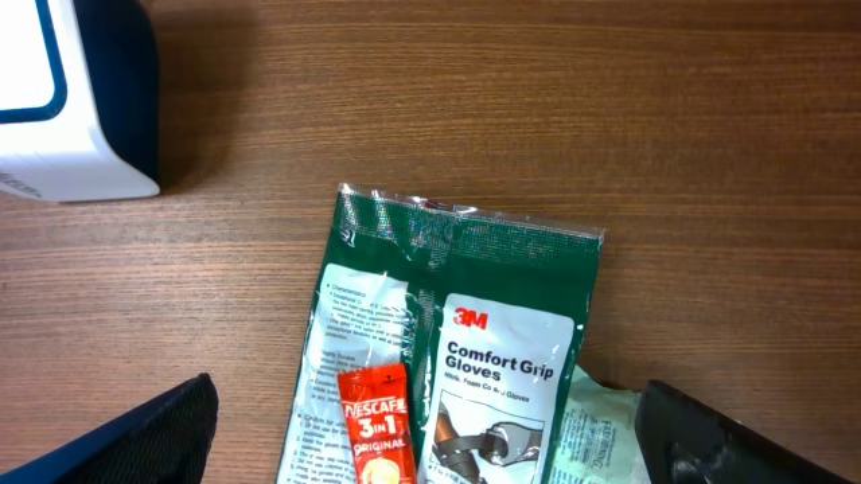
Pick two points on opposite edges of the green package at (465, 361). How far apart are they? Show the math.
True size ≈ 13.1 cm
Endpoints: (307, 331), (570, 382)
Size in pixels = √((570 − 307)² + (382 − 331)²) = 268 px
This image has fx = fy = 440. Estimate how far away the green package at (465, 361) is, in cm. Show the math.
Depth = focal length × true size ÷ size in pixels = 440 × 13.1 ÷ 268 = 21.5 cm
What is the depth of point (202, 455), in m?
0.09
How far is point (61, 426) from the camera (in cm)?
24.6
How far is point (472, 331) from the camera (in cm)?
20.5
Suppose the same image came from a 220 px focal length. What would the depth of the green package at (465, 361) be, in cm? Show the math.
Depth = focal length × true size ÷ size in pixels = 220 × 13.1 ÷ 268 = 10.8 cm
